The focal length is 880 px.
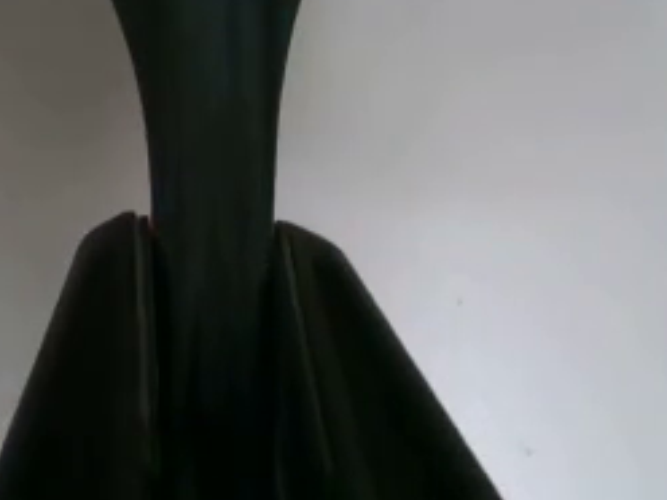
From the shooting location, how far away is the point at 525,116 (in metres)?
0.25

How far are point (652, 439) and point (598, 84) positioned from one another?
0.322 ft

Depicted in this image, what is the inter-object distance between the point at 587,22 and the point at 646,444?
0.12m

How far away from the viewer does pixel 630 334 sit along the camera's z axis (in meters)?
0.26

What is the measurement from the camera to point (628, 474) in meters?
0.26

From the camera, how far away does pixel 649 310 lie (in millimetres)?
260

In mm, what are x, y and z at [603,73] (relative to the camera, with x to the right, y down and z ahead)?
(68, -46, 250)

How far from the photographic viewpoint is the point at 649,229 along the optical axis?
10.14 inches

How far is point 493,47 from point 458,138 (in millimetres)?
25

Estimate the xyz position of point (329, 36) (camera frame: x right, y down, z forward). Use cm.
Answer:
(-0.3, -5.5, 23.4)

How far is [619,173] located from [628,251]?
2.1 centimetres

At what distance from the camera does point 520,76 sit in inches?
9.73

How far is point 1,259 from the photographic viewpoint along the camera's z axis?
0.743 feet

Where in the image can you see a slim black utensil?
(203, 33)

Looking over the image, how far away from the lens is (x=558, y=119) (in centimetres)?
25.1
